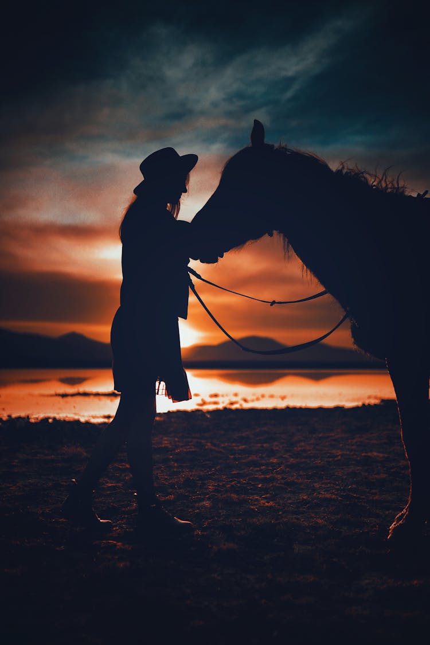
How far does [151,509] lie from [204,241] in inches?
83.3

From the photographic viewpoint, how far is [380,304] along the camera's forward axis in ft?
10.1

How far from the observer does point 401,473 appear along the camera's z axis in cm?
467

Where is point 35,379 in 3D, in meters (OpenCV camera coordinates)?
(-11.12, 3.52, 25.19)

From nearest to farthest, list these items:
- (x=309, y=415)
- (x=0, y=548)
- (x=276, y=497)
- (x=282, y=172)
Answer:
(x=0, y=548), (x=282, y=172), (x=276, y=497), (x=309, y=415)

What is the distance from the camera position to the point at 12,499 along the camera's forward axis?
373 cm

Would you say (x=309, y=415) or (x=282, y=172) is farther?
(x=309, y=415)

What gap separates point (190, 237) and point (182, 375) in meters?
1.13

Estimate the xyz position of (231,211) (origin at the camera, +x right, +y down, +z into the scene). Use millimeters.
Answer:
(131, -889, 3260)

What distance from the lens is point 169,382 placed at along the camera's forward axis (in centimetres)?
329

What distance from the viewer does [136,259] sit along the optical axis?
325 centimetres

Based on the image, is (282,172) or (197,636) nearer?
(197,636)

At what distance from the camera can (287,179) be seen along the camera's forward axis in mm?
3191

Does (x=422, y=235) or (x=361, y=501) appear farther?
(x=361, y=501)

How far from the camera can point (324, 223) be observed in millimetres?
3123

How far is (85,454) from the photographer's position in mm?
5418

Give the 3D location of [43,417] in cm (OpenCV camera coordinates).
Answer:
(-362, 200, 855)

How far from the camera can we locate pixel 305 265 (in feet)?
10.8

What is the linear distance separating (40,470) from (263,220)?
385 cm

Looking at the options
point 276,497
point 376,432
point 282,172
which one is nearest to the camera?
point 282,172

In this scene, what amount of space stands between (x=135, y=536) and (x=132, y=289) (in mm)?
1847

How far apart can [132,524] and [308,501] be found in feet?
5.28

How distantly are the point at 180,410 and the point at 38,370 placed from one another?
115 ft
